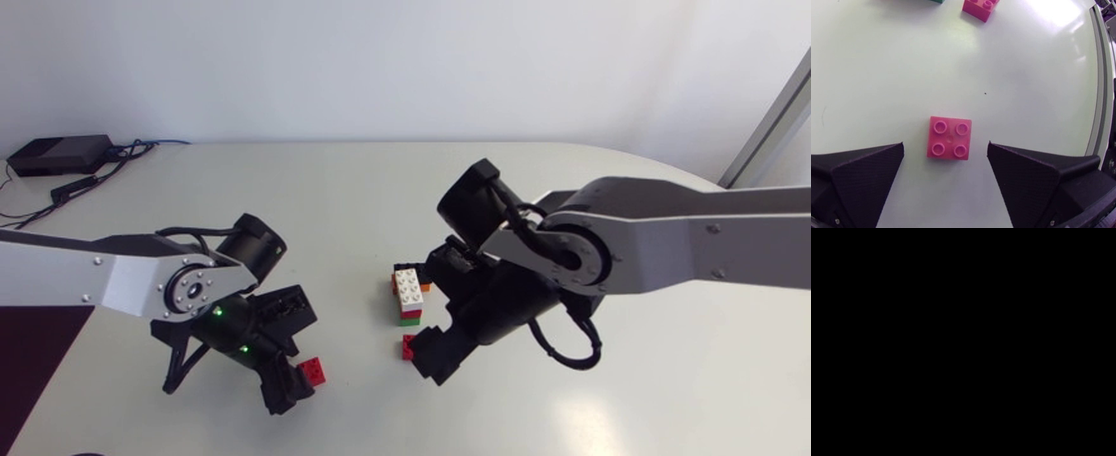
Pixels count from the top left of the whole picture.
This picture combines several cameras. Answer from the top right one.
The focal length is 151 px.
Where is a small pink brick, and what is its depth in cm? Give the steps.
Pixel: (950, 138)
Opposite edges: (928, 137), (970, 140)
Span in the image = sqrt((970 - 928)^2 + (140 - 137)^2) = 42 px
Real span: about 3.1 cm
Depth = focal length * real span / span in the image = 151 * 3.1 / 42 = 11.1 cm
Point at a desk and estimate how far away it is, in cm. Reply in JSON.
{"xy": [872, 79], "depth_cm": 12.9}
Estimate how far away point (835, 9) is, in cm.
13.8
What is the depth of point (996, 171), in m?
0.096
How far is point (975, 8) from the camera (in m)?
0.134
